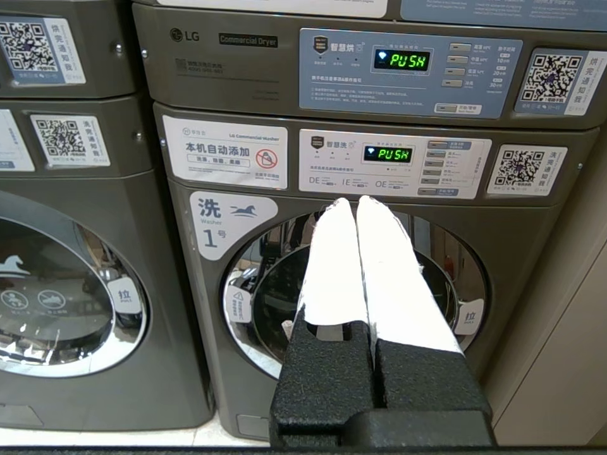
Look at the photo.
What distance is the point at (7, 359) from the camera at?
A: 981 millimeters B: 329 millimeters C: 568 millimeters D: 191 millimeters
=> A
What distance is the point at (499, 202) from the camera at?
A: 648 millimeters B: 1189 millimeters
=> A
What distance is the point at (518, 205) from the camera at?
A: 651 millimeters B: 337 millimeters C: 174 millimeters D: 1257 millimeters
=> A
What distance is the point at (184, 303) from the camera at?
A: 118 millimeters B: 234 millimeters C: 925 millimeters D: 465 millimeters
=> C
